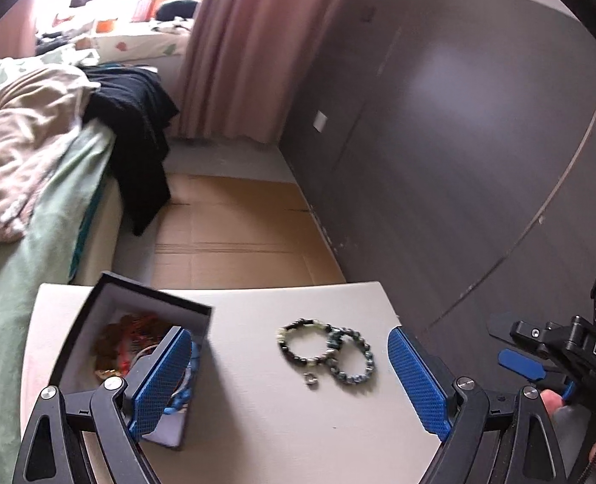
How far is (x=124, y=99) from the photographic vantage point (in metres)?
0.509

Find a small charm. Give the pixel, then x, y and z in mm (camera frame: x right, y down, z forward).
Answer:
(302, 344), at (6, 109, 262)

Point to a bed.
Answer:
(10, 164)

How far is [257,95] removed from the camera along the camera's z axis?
1327mm

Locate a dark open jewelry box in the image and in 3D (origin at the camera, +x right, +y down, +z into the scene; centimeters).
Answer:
(134, 342), at (-14.3, 8.7, 18.3)

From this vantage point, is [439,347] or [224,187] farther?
[224,187]

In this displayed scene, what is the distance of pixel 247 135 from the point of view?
1.516m

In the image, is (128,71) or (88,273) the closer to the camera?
(88,273)

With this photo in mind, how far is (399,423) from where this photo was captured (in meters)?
0.219

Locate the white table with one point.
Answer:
[286,448]

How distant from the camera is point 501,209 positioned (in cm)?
46.7

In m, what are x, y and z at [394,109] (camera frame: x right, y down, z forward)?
(0.331, -0.458, 0.773)

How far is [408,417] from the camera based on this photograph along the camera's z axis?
22.6 cm

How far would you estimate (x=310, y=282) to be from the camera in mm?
947

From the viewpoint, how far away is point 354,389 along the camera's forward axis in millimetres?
240

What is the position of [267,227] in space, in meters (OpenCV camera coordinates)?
(-0.125, -0.061, 1.087)

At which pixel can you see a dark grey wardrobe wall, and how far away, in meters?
[456,130], 0.566 meters

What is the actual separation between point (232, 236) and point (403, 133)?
0.718 meters

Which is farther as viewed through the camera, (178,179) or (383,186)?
(178,179)

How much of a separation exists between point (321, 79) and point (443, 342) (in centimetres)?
130.3

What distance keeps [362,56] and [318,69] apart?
382mm

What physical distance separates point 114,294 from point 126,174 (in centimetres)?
62.4
